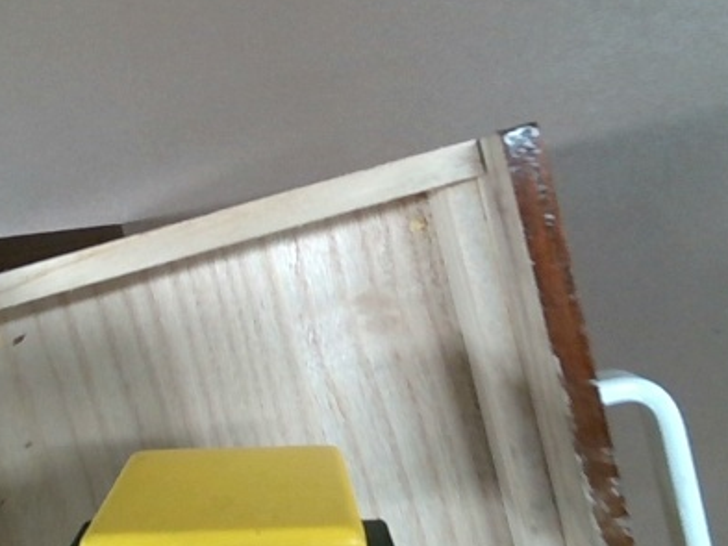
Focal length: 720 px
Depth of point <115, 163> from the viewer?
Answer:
That's 35.1 centimeters.
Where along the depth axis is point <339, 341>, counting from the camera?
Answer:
About 24.4 centimeters.
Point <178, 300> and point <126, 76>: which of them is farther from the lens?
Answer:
Point <126, 76> is deeper.
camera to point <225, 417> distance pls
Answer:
Estimated at 24.4 centimeters.
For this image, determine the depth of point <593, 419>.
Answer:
It's roughly 18.5 centimeters from the lens.
